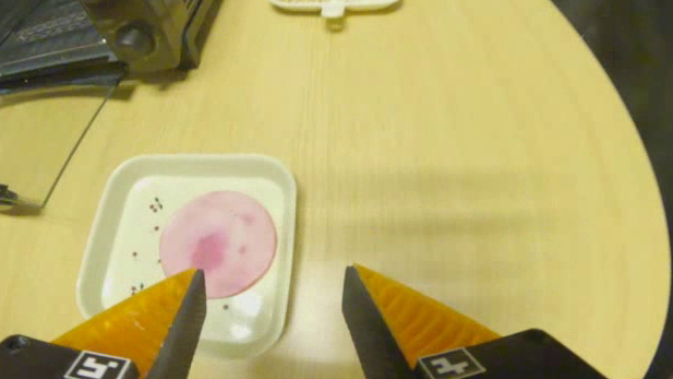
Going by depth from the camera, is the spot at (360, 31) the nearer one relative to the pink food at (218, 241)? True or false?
False.
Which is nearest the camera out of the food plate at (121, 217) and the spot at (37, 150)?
The food plate at (121, 217) is nearer.
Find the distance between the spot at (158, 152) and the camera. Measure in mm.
259 millimeters or so.
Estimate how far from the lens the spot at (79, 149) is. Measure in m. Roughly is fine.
The depth is 0.26 meters.
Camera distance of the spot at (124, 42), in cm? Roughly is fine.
The camera is 23 centimeters from the spot at (124, 42).
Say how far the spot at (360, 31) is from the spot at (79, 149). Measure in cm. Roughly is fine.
Somewhere around 31 centimeters.
